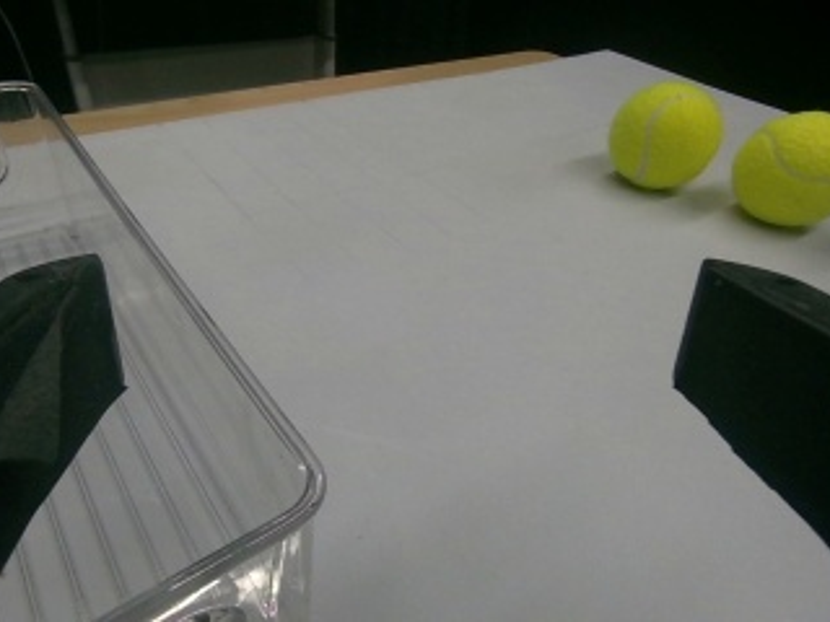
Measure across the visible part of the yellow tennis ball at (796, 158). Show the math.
Physical size ≈ 6.2 cm
Edges: (777, 120), (825, 215)
Size in pixels = √((825 - 777)² + (215 - 120)²) = 106 px
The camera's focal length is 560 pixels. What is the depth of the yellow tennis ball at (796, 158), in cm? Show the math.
Depth = focal length × physical size / size in pixels = 560 × 6.2 / 106 = 32.8 cm
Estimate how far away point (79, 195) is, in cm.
26.9
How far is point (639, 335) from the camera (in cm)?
25.2
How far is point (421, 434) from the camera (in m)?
0.200
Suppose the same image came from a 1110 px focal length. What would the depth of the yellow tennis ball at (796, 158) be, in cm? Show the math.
Depth = focal length × physical size / size in pixels = 1110 × 6.2 / 106 = 64.9 cm
